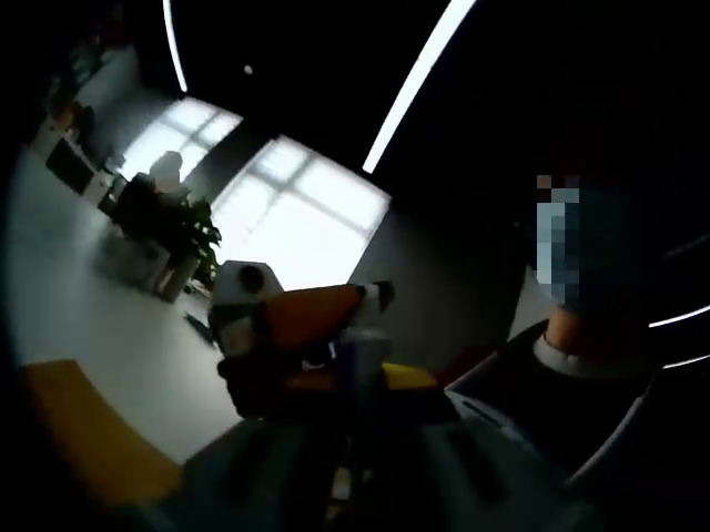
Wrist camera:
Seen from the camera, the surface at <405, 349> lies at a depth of 8 ft.
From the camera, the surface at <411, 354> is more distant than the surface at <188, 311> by 6 ft.
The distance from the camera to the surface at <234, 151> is 8 ft.
